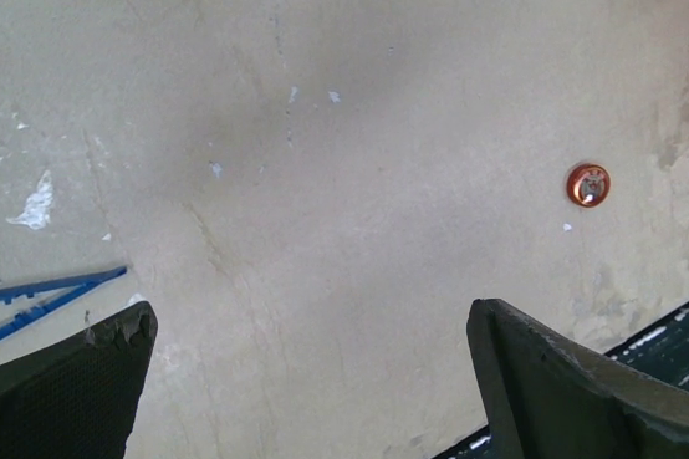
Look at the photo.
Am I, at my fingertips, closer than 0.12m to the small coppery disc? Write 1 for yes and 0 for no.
0

